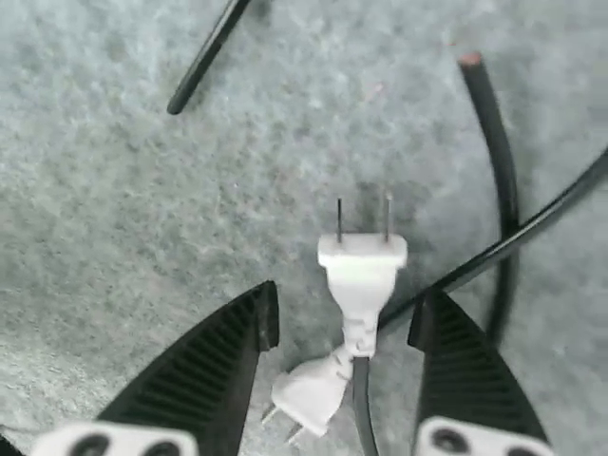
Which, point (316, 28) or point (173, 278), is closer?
point (316, 28)

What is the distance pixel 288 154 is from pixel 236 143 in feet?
0.052

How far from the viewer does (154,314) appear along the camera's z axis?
165 millimetres

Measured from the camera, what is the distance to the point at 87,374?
193 millimetres

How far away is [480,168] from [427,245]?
0.026 metres

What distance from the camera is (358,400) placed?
15.0cm

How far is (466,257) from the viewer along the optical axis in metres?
0.123

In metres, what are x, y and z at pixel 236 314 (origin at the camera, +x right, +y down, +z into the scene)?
(-0.020, 0.022, 0.111)

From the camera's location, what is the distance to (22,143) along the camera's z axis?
140 mm

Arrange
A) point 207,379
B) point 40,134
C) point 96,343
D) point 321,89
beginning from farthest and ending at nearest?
point 96,343 > point 40,134 > point 321,89 > point 207,379

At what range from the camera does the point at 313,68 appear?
10.9 centimetres

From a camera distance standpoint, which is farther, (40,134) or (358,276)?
(40,134)

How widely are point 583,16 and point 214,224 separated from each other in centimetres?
11.1

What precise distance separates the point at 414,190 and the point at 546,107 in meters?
0.036

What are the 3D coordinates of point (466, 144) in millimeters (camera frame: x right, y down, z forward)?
(39, -21, 109)

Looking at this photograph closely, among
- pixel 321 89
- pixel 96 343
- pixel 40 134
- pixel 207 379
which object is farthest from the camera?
pixel 96 343

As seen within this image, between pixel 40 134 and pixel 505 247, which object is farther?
pixel 40 134

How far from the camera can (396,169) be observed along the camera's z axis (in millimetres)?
116

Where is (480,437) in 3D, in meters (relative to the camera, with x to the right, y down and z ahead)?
(0.029, 0.036, 0.074)

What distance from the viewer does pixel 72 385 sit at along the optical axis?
20.0 centimetres

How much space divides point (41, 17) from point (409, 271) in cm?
12.9

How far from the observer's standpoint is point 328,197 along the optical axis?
4.91 inches

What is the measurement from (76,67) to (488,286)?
13.6 centimetres
